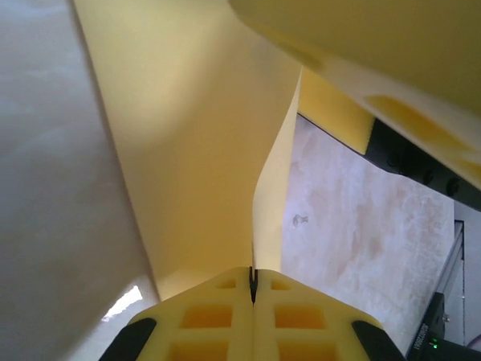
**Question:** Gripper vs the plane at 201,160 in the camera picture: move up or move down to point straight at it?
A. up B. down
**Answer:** A

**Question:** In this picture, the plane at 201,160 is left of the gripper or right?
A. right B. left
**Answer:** B

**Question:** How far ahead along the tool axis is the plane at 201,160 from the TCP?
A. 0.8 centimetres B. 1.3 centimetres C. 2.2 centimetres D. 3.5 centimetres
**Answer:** D

